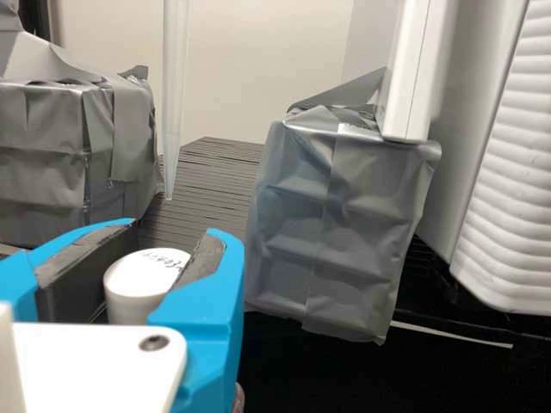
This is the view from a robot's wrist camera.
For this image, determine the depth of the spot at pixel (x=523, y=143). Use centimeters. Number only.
16.4

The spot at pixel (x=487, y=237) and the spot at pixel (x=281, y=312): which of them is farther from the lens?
spot at pixel (x=281, y=312)

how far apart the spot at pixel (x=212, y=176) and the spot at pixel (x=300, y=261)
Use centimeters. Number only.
29.7

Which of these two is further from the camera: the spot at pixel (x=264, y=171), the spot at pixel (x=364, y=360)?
spot at pixel (x=364, y=360)

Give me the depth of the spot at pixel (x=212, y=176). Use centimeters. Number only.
48.3

